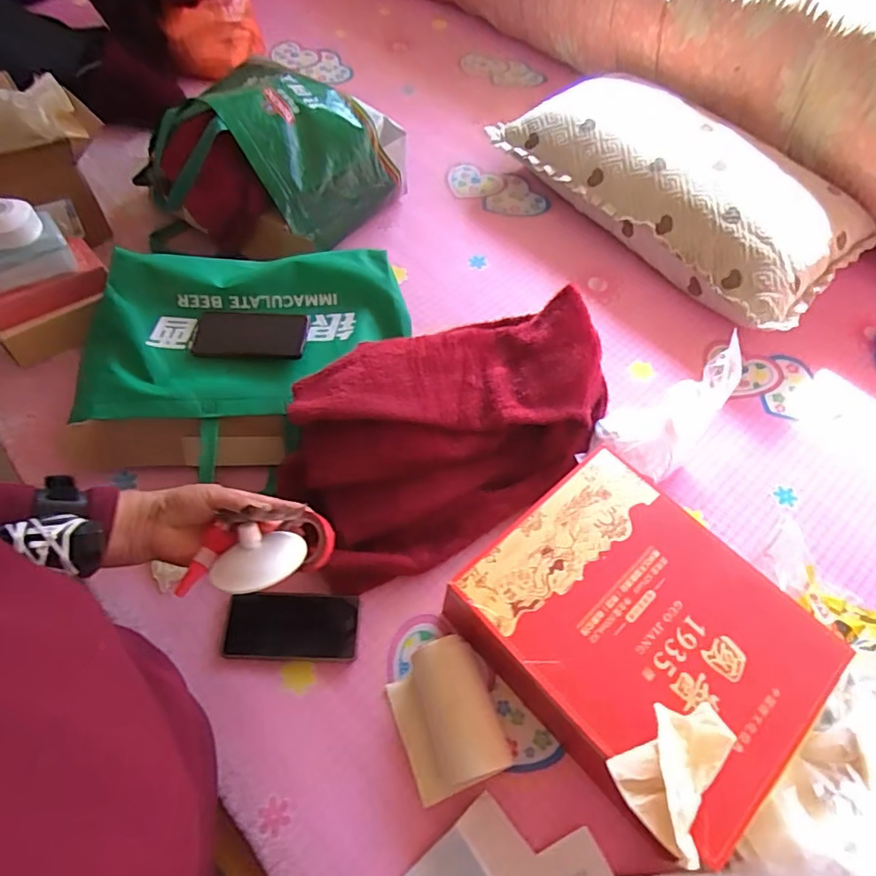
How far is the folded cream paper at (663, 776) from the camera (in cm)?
50.7
